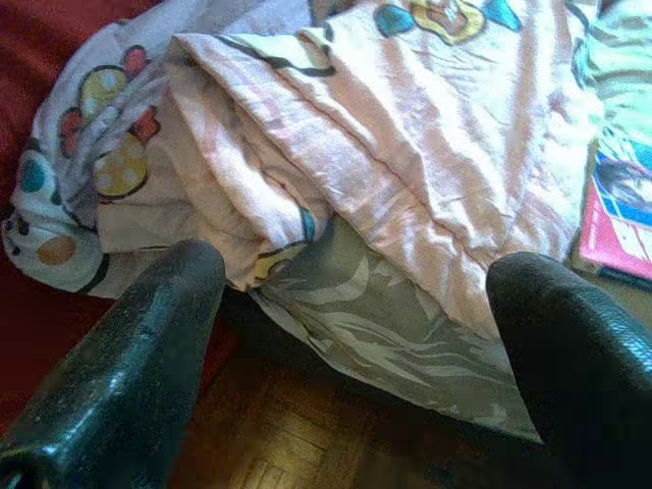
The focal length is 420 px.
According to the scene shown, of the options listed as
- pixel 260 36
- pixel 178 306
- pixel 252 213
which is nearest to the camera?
pixel 178 306

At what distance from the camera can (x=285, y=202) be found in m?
0.31

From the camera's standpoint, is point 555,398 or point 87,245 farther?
point 87,245

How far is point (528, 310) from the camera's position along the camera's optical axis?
85 millimetres

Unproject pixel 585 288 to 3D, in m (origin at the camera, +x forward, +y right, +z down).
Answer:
(0.075, 0.047, 0.008)

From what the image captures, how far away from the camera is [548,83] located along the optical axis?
371mm

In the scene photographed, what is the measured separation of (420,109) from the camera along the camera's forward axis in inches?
13.77

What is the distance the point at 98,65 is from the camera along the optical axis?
1.239ft

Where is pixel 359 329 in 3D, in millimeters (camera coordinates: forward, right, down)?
(391, 31, 78)

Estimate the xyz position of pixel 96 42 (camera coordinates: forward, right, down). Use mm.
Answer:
(390, -218, -194)

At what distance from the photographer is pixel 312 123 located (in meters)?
0.33

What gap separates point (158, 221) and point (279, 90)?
5.90 inches

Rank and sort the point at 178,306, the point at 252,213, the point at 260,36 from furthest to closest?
the point at 260,36, the point at 252,213, the point at 178,306

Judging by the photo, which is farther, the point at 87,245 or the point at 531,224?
the point at 87,245

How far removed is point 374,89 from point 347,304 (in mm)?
187

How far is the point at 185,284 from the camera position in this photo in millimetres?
77

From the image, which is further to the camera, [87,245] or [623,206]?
[87,245]

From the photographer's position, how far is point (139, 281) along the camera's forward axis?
0.08 m

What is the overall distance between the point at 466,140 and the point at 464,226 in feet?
0.26

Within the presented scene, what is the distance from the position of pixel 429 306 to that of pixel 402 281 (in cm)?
2.9

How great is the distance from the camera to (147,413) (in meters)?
0.06

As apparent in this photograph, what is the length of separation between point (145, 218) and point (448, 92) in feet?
0.94

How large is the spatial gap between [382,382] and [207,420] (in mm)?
362
